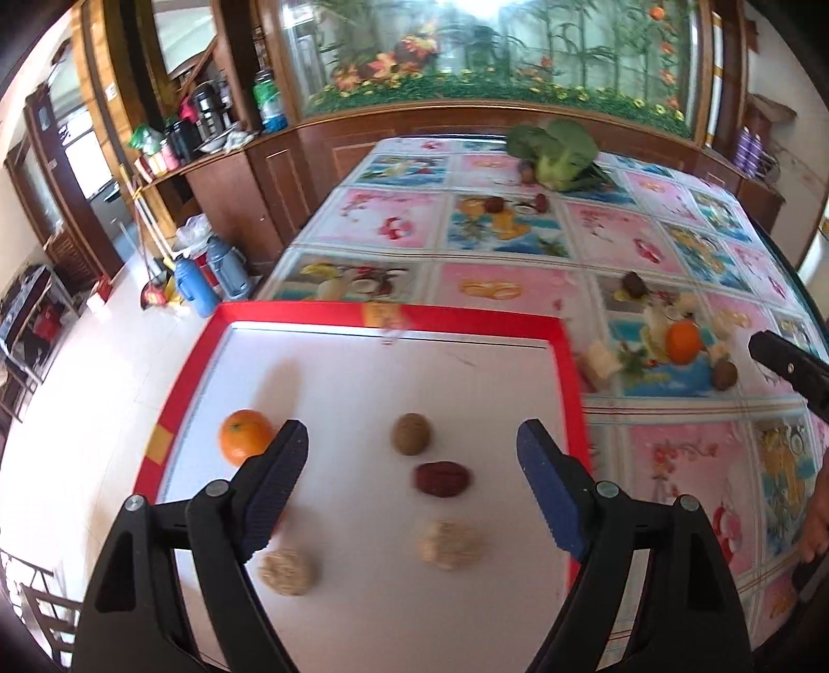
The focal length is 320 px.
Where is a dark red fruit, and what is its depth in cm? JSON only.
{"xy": [442, 479], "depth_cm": 15.1}
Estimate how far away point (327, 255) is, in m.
0.306
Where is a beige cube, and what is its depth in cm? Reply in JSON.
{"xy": [601, 360], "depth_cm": 18.1}
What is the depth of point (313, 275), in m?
0.288
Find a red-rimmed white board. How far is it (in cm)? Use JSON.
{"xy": [311, 313], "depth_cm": 22.8}
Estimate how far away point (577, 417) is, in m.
0.158
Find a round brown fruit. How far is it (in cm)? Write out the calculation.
Position in the image: (411, 434)
Edges: (390, 434), (432, 434)
Apparent span = 432 - 390 = 42 px
Physical span ~ 2.3 cm
Depth = focal length * physical span / apparent span = 320 * 2.3 / 42 = 17.5 cm
